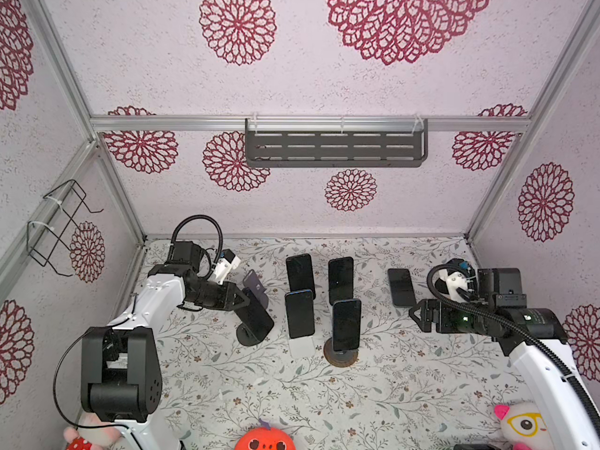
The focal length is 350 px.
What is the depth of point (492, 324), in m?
0.544
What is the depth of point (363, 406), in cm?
86.7
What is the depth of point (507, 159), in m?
1.040
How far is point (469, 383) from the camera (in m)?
0.907
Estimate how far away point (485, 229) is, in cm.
122.3
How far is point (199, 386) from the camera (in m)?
0.897
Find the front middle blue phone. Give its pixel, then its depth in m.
(300, 304), 0.880 m
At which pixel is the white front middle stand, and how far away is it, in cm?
(302, 348), 95.8 cm
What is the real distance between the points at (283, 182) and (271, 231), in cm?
21.5
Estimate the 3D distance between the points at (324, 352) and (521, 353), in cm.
52.6
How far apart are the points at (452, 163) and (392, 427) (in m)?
0.786
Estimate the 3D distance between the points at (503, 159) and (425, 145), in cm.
31.3
